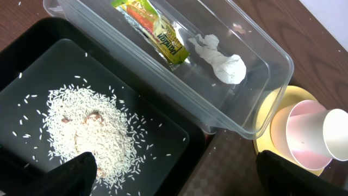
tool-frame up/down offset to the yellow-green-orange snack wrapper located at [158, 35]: 1.5 inches up.
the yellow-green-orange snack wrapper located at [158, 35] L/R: Left.
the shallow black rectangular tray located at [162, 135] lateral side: Left.
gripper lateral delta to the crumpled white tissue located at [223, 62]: 3.0 inches right.
